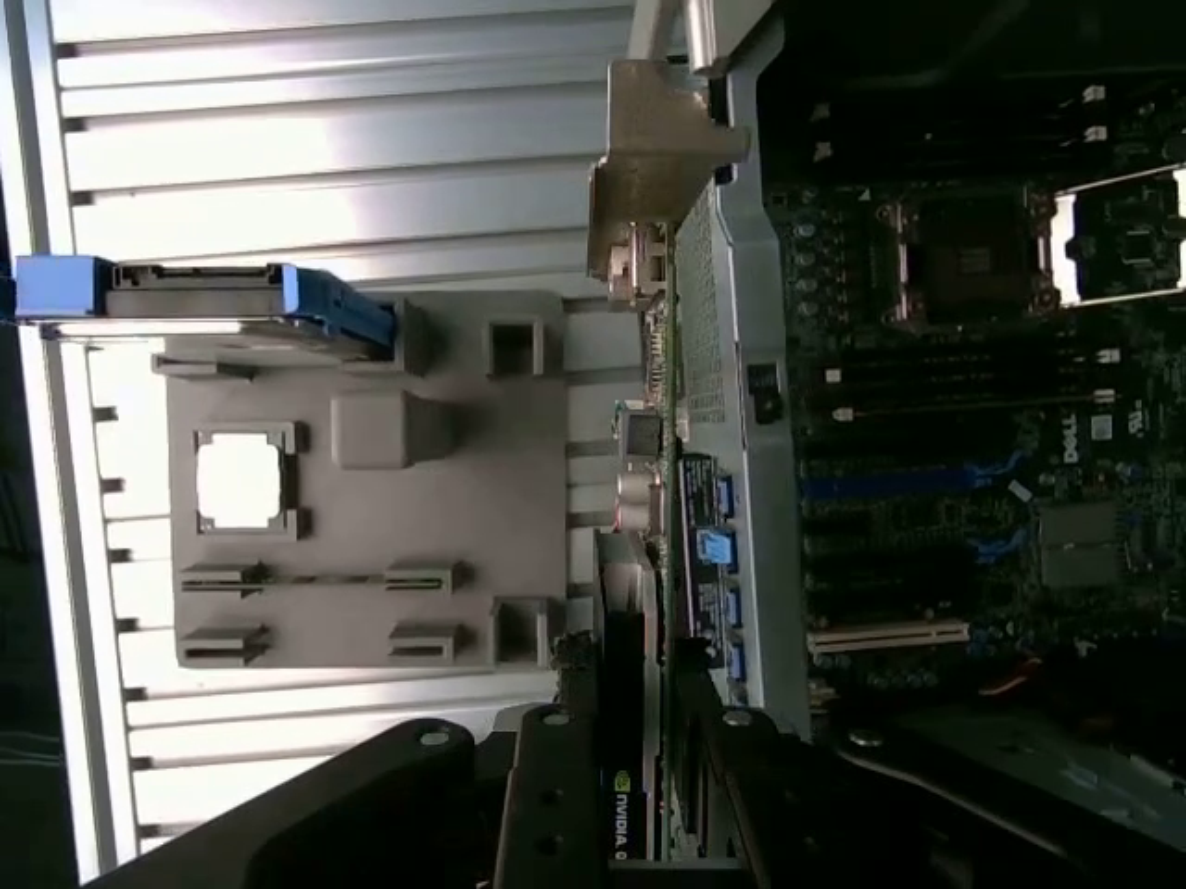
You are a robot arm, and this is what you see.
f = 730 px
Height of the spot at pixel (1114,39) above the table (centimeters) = 5.2
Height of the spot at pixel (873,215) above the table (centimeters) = 1.7
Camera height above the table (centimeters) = 40.7
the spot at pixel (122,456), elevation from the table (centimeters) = 0.0
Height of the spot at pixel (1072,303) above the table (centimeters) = 2.7
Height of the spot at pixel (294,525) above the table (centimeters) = 1.8
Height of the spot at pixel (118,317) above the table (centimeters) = 15.4
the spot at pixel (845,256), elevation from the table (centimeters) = 2.0
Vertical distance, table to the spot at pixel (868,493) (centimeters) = 1.6
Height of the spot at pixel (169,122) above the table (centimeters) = 0.0
